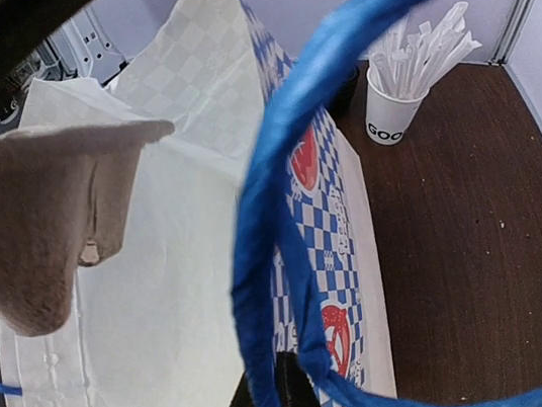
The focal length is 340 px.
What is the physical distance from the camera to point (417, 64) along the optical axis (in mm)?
339

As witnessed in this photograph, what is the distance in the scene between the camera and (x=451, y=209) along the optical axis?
0.447 metres

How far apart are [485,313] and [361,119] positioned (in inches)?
13.76

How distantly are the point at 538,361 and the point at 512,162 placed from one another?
32.0 centimetres

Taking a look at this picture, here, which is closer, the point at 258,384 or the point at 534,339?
the point at 258,384

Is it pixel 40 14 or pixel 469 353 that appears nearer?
pixel 40 14

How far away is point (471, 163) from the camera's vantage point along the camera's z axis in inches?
18.86

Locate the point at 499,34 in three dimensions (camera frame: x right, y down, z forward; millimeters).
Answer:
(506, -364, 576)

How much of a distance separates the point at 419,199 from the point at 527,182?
8.37 inches

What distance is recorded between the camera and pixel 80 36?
0.355 m

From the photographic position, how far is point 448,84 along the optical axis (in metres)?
0.564

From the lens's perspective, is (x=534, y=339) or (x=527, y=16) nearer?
(x=534, y=339)

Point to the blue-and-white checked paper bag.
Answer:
(336, 249)

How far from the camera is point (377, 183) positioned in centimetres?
47.5

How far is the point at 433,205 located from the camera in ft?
1.485

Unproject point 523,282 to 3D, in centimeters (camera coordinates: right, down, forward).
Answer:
(35.3, 11.6, 38.4)

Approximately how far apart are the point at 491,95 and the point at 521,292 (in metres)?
0.380

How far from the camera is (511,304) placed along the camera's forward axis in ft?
1.224
